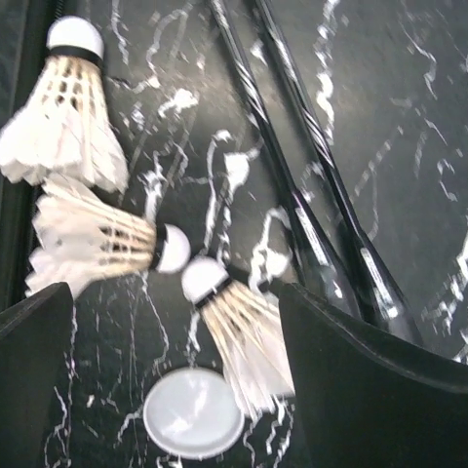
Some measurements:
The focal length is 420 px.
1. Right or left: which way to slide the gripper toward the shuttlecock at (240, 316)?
Right
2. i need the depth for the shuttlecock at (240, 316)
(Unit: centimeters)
22.5 cm
